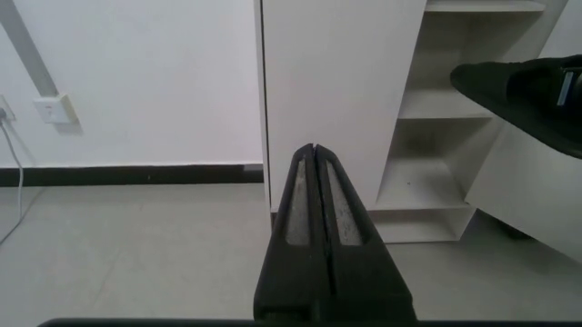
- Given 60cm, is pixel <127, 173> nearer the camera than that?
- no
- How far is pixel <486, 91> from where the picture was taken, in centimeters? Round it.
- Estimated at 30cm.
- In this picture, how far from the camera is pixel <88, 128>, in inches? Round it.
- The camera is 28in from pixel <88, 128>.
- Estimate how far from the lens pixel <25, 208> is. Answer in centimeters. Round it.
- About 72cm from the camera.
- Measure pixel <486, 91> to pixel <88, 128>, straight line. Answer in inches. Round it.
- It's about 31in.
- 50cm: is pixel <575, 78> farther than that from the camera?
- no
